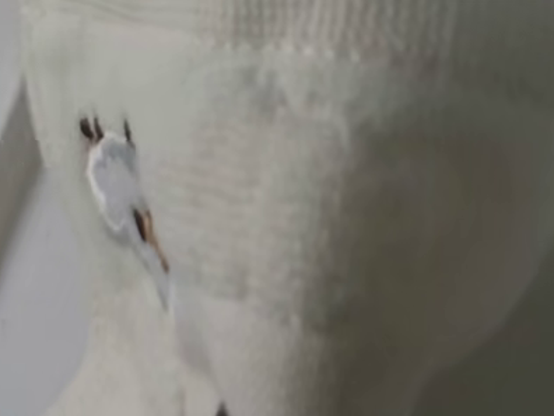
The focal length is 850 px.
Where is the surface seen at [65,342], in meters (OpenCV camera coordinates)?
(-0.065, 0.041, 0.261)

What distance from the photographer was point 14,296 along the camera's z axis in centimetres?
27.4

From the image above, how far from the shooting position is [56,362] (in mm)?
261

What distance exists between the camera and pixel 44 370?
10.39 inches

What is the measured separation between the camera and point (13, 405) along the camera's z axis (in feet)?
0.879

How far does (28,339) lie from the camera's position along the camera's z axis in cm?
26.9

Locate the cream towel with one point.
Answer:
(298, 250)

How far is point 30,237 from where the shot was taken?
0.274 m

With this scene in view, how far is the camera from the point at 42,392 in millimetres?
263

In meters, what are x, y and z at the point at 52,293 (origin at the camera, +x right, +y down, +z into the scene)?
(-0.070, 0.027, 0.266)

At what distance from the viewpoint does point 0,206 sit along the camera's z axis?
0.922 ft
